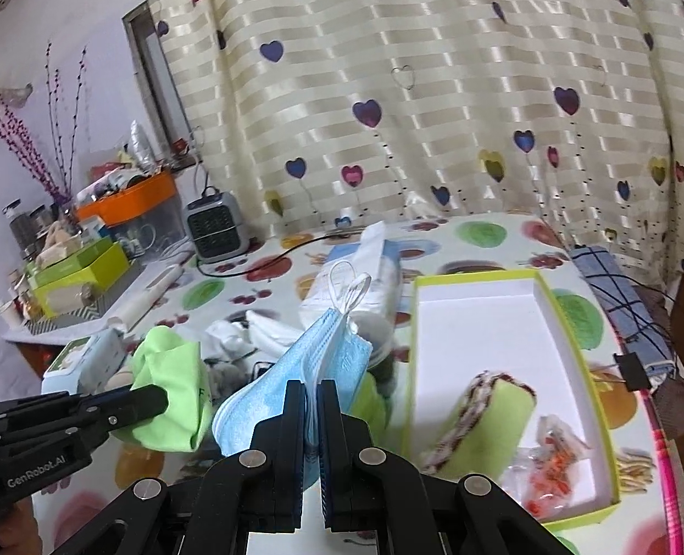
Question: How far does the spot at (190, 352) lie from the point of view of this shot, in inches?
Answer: About 7.4 in.

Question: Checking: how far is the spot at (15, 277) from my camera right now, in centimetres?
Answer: About 73.8 cm.

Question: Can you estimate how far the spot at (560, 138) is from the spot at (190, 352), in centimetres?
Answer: About 79.0 cm.

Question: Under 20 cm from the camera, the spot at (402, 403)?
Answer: No.

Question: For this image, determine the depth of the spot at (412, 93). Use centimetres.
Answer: About 60.0 cm.

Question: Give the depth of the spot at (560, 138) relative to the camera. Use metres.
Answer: About 0.588 m.

